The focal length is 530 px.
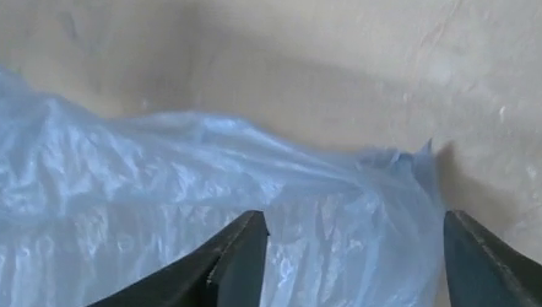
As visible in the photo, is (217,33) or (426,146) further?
(217,33)

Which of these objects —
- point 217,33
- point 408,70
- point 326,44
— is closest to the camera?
point 408,70

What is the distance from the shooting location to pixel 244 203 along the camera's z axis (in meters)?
0.240

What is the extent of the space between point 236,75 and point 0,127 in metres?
0.120

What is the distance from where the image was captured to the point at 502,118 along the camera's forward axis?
206 millimetres

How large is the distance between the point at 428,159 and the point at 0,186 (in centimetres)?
19.0

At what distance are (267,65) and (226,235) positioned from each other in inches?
7.34

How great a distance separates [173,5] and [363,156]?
0.181 metres

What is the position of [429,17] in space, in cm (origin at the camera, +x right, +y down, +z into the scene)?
(7.1, -6.1, 23.2)

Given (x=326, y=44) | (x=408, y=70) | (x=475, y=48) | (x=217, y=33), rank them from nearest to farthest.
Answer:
(x=475, y=48) → (x=408, y=70) → (x=326, y=44) → (x=217, y=33)

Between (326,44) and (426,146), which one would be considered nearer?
(426,146)

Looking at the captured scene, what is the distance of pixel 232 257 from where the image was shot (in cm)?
11.0

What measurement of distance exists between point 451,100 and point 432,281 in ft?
0.257

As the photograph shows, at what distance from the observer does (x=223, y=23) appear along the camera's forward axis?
1.074 feet

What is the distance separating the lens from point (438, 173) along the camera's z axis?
225 millimetres

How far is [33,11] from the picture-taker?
0.500 metres

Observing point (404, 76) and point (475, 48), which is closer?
point (475, 48)

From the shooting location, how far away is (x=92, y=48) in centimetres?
42.9

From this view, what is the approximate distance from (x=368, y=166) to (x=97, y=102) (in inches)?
9.92

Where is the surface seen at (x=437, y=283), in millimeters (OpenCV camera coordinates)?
(71, 56, 219)

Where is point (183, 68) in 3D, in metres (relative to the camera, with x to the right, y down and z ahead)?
(-0.054, -0.054, 0.352)

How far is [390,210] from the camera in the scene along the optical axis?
0.218 metres

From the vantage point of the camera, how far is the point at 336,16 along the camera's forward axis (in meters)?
0.269
